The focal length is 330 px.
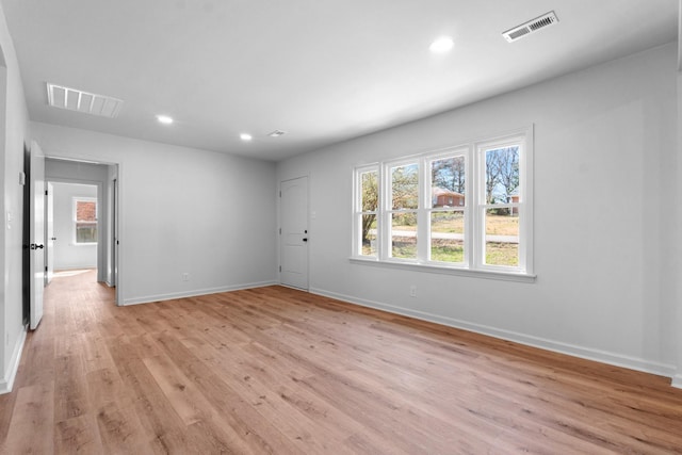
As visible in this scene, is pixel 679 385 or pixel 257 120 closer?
pixel 679 385

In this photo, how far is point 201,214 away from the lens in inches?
230

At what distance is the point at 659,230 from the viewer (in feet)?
8.53

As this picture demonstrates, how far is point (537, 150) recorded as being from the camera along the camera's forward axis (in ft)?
10.6

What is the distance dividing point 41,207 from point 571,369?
5961mm

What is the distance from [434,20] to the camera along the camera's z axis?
223 cm

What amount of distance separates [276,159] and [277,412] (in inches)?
210

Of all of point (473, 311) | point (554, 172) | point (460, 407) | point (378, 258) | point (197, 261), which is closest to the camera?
point (460, 407)

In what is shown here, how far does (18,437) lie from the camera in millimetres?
1811

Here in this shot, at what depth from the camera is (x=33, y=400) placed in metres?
2.21

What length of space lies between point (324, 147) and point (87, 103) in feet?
10.7

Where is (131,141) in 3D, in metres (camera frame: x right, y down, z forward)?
(-3.25, -1.34, 5.07)

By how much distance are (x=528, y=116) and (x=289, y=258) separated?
15.4 ft

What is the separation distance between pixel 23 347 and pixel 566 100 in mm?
5670

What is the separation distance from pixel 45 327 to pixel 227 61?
12.2 ft

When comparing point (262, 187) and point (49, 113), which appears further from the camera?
point (262, 187)

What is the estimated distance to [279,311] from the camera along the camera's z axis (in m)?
4.61

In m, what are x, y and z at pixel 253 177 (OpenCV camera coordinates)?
(-1.75, -1.00, 6.52)

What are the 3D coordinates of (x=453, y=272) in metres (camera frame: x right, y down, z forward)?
(1.33, 0.53, 3.88)

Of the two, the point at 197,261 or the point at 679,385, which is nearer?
the point at 679,385

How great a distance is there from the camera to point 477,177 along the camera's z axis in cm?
374

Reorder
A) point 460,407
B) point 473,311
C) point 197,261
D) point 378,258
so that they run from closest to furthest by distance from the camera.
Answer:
point 460,407 < point 473,311 < point 378,258 < point 197,261

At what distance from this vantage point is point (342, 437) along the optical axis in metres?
1.81
